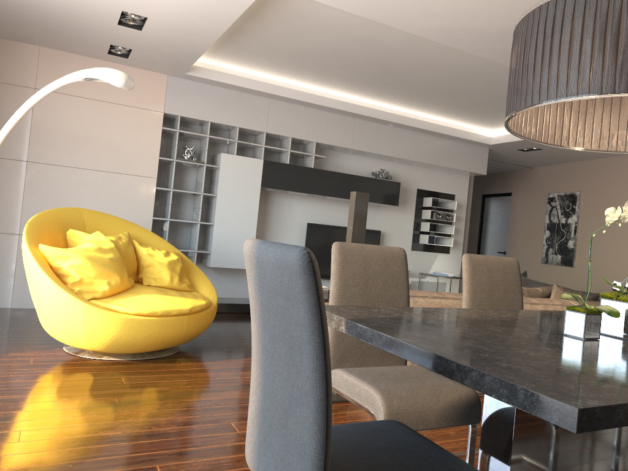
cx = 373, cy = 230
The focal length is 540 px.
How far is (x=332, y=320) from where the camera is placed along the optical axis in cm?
158

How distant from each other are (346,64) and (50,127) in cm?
292

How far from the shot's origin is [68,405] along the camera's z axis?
2733 millimetres

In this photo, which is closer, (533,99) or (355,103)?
(533,99)

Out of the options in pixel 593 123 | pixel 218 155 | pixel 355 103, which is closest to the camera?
pixel 593 123

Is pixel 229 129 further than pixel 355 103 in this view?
No

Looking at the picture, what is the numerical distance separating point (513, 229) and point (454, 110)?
146 inches

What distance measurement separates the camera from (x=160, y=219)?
5727mm

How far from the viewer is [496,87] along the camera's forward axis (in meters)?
5.63

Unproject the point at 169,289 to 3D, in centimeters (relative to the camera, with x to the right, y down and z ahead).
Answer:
(-157, 46, 417)

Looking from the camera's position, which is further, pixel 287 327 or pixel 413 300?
pixel 413 300

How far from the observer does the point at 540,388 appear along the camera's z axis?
37.0 inches

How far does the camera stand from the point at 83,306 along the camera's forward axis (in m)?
3.30

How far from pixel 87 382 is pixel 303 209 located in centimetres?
407

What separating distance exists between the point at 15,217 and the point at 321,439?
5279 mm

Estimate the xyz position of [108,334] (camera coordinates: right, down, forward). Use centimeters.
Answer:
(-166, 65, 338)

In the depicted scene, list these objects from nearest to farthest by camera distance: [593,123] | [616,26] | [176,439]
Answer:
1. [616,26]
2. [593,123]
3. [176,439]

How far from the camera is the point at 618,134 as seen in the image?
71.3 inches

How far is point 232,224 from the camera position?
6119 mm

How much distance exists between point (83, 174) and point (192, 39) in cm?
190

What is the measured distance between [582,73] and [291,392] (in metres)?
1.08

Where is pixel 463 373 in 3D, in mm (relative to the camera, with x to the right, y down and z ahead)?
(179, 286, 1074)

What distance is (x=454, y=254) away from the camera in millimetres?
8252
